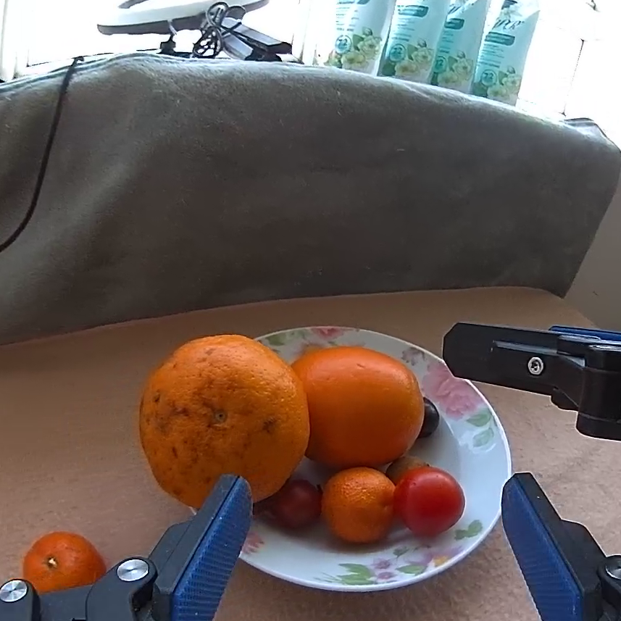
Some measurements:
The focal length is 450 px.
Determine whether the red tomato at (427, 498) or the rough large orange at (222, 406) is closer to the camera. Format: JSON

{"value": "rough large orange"}

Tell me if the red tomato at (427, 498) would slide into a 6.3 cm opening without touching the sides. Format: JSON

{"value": true}

